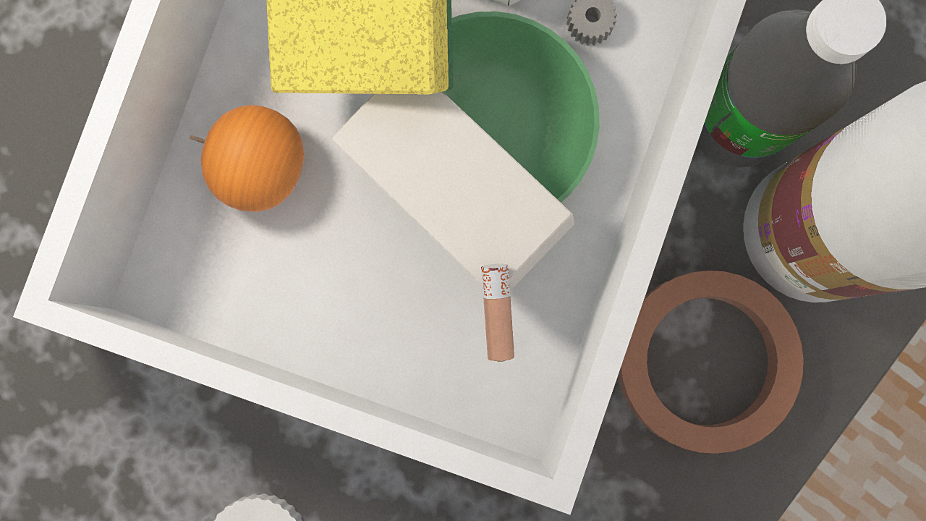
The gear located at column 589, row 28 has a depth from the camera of 76.9 cm.
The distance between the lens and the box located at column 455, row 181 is 70.1 cm.
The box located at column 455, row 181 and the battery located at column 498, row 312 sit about 7.6 cm from each other.
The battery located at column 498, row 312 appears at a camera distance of 67.9 cm.
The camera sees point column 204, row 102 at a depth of 78.6 cm.
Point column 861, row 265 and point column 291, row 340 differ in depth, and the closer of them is point column 861, row 265.
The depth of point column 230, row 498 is 77.2 cm.
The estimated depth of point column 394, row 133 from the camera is 70.8 cm.
